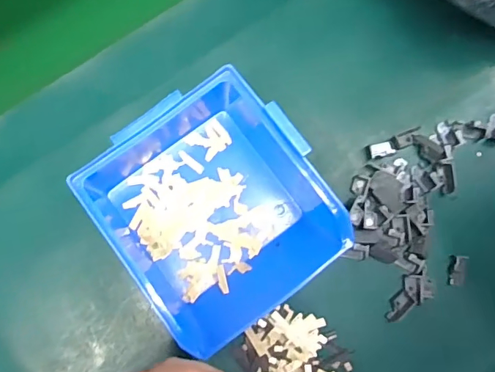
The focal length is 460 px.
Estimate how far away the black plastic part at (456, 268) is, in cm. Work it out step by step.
Edges: (459, 255), (454, 286)
True span ≈ 2.2 cm
Span in pixels = sqrt((459 - 454)^2 + (286 - 255)^2) = 31 px
Depth = focal length * true span / span in pixels = 460 * 2.2 / 31 = 32.6 cm
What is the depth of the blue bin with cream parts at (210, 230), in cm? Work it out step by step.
Edges: (145, 113), (284, 301)
True span ≈ 15.0 cm
Span in pixels = sqrt((284 - 145)^2 + (301 - 113)^2) = 234 px
Depth = focal length * true span / span in pixels = 460 * 15.0 / 234 = 29.5 cm
